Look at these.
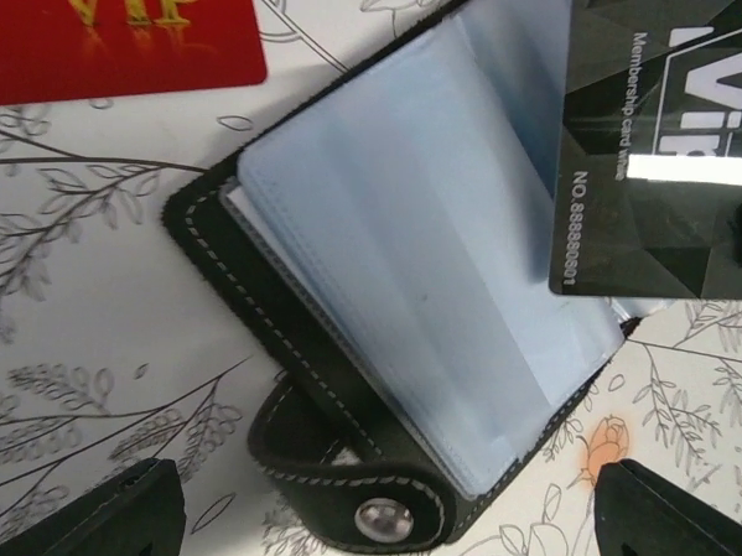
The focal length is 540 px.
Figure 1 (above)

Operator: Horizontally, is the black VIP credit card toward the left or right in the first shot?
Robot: Right.
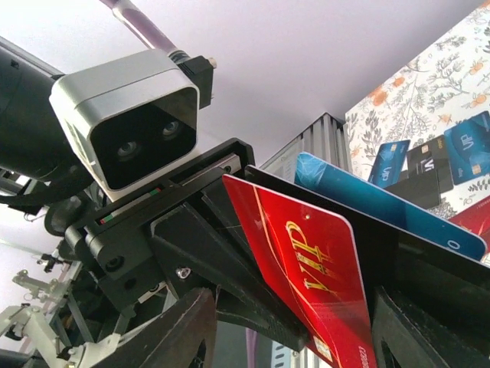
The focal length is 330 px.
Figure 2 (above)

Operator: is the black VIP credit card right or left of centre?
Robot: Right.
